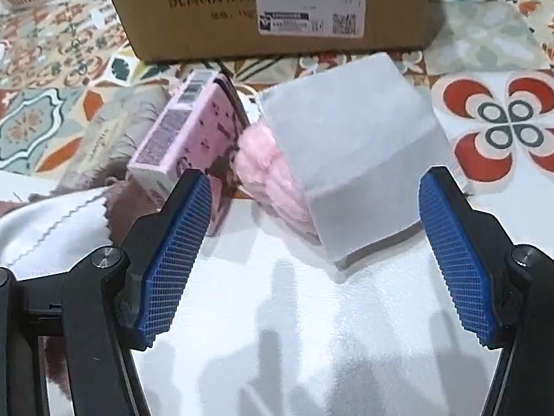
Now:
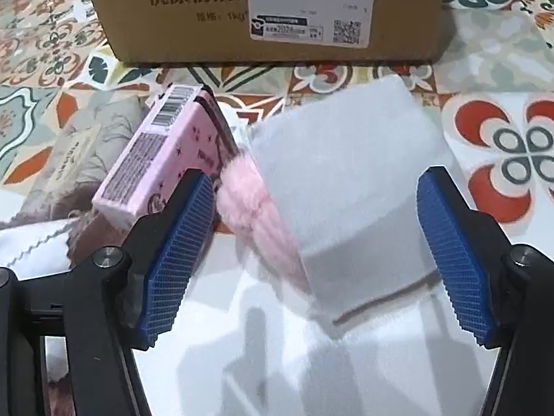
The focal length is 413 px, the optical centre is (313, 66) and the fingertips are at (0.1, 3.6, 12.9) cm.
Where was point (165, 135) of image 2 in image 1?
[190, 109]
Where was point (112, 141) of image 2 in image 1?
[140, 123]
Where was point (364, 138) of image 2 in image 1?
[357, 103]
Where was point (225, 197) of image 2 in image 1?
[242, 158]
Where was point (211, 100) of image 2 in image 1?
[228, 82]
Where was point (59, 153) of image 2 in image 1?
[89, 140]
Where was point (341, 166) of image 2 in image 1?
[340, 124]
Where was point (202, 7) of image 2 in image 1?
[216, 7]
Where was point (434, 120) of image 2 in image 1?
[423, 95]
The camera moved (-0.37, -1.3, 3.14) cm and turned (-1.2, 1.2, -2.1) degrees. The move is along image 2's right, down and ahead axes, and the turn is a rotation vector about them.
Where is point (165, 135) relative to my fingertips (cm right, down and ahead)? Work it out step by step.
Same point in image 1: (190, 109)
Lens distortion: small
With the camera's turn undone = (190, 109) rotated by (1.2, -1.2, 2.1) degrees = (179, 96)
Disparity in y = 96 - 135 = -39 px
Pixels from centre = 96 - 66 = 30 px
Depth = (focal length * move down - pixels from centre * move ahead) / disparity = (413 * (-1.3) - 30 * 3.14) / (-39) = (-536.9 - 94.2) / (-39) = -631.1 / (-39) = 16.2 cm
Right of the camera ~ -6.1 cm
Down from the camera ~ 2.9 cm
Offset = (right, down, depth) - fingertips = (-6.1, 2.9, 16.2) - (0.1, 3.6, 12.9) = (-6.2, -0.7, 3.3) cm
Would closing now pinch that exact spot? no
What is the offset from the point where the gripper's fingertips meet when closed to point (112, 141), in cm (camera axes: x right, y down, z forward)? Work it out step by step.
Same point in image 1: (140, 123)
Lens distortion: too large to triangulate
Depth ~ 18.7 cm
Right of the camera ~ -10.1 cm
Down from the camera ~ 3.8 cm
Offset = (right, down, depth) - fingertips = (-10.1, 3.8, 18.7) - (0.1, 3.6, 12.9) = (-10.2, 0.2, 5.8) cm
Would closing now pinch that exact spot? no
